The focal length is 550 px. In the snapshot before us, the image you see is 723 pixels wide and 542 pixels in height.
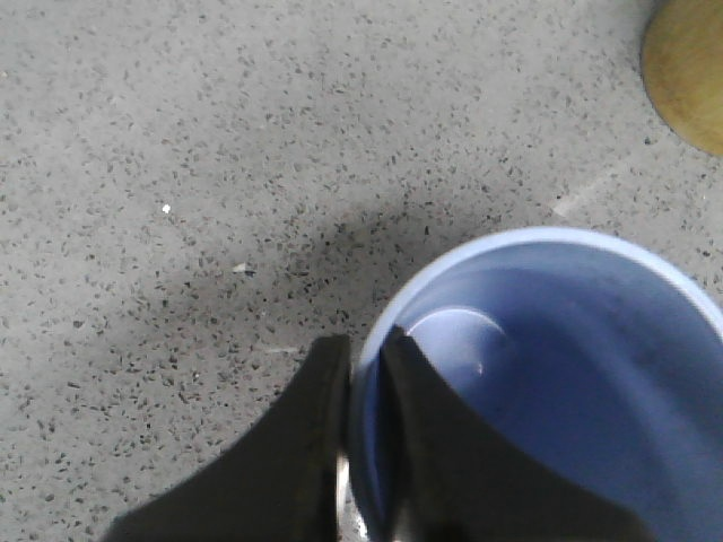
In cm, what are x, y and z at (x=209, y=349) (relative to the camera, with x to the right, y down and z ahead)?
(-5.6, 3.8, 20.5)

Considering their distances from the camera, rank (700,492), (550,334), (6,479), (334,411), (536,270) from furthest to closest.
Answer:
(6,479), (550,334), (536,270), (700,492), (334,411)

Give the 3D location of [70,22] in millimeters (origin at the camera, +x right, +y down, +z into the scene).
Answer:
(-116, -89, 222)

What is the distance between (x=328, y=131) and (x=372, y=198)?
0.106 feet

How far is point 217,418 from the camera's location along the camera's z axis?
0.660 feet

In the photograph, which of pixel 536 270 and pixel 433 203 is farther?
pixel 433 203

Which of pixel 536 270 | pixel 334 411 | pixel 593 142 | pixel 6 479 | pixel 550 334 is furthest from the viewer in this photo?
pixel 593 142

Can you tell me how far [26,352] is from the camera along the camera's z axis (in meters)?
0.201

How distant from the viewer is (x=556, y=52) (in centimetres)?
23.4

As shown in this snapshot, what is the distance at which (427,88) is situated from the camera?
0.746 feet

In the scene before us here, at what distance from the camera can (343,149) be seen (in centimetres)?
22.1

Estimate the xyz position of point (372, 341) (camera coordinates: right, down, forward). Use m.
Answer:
(0.002, 0.020, 0.114)

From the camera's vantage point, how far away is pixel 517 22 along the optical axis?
0.771ft

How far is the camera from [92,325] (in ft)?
0.668

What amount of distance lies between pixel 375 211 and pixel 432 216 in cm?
2.2

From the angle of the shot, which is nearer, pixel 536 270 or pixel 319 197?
pixel 536 270

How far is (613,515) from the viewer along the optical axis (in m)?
0.062

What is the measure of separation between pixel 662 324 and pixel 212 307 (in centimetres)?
14.8

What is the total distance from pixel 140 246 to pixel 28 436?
7.6cm

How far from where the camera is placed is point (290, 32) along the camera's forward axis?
22.8 cm

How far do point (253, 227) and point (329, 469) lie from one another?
14.4 centimetres

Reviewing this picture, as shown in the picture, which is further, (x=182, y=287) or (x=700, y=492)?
(x=182, y=287)

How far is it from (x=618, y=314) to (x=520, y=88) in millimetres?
121
